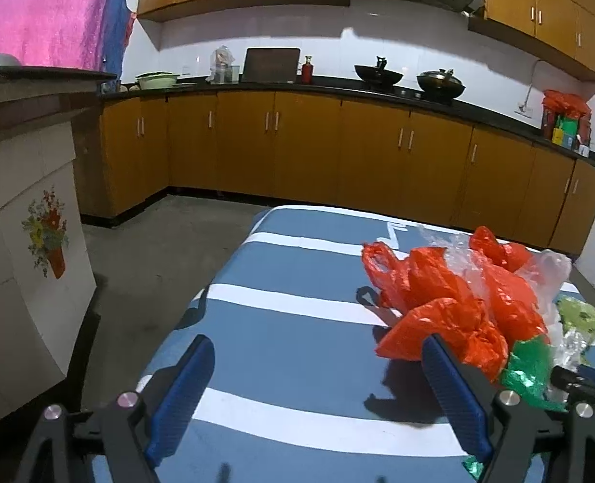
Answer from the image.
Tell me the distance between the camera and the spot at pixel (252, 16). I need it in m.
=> 1.791
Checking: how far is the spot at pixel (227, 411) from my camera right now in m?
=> 0.176
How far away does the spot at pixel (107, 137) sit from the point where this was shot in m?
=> 1.281
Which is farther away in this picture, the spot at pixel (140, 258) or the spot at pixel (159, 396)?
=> spot at pixel (140, 258)
